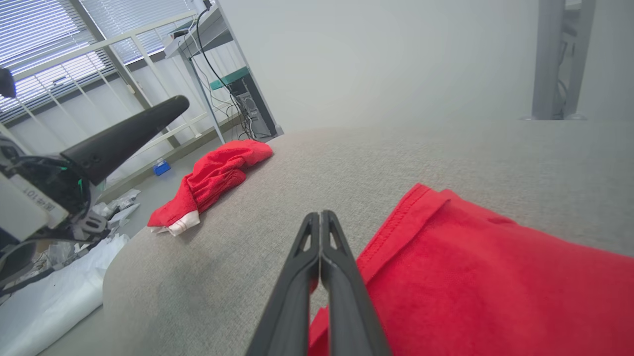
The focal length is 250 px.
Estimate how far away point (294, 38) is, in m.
0.782
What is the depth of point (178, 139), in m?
2.422
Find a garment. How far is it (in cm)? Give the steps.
Pixel: (216, 176)
Endpoints: (193, 169), (218, 196)
Span in pixels = √((218 - 193)² + (196 - 169)²) = 37 px
Real span ≈ 5.9 cm
Depth = focal length · real span / span in pixels = 250 · 5.9 / 37 = 39.9 cm
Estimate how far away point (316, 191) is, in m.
0.291
